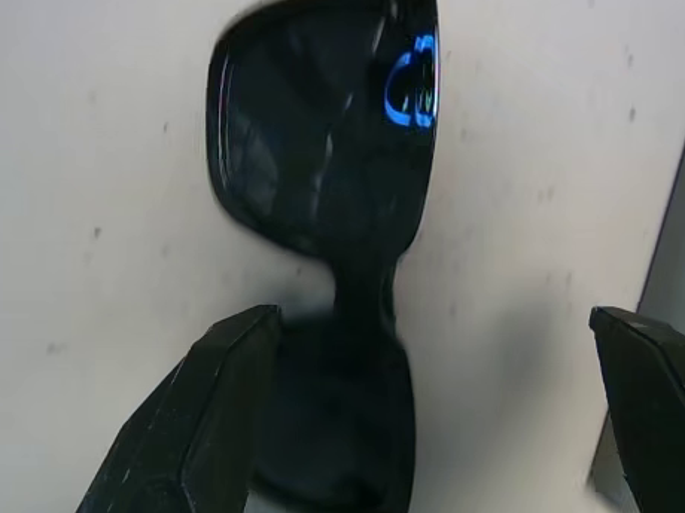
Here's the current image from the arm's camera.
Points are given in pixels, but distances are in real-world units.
- Kindly provide the distance between the point at 131,54 and the point at 426,61.
- The direct distance between the point at 131,54 and the point at 426,61 works out to 64 millimetres.
- Measure the point at 393,27 to the point at 39,393, straight line.
- From the point at 393,27 to the point at 39,393 it is 121 millimetres.
- For my depth test, please say which of the point at 393,27 and the point at 39,393 is the farther object.
- Of the point at 393,27 and the point at 39,393, the one sitting further away is the point at 39,393.
- How far back from the lens is the point at 486,45?
- As far as I can tell, the point at 486,45 is 145 millimetres from the camera.
- How much distance separates the camera from the point at 276,3?
- The point at 276,3 has a depth from the camera of 129 millimetres.
- How much further away from here is the point at 465,321 than the point at 131,54?
- Subtracting the depth of the point at 131,54 from that of the point at 465,321 gives 32 millimetres.
- I'm wondering how far the point at 276,3 is from the point at 486,45.
- Straight-line distance, the point at 486,45 to the point at 276,3: 52 millimetres.
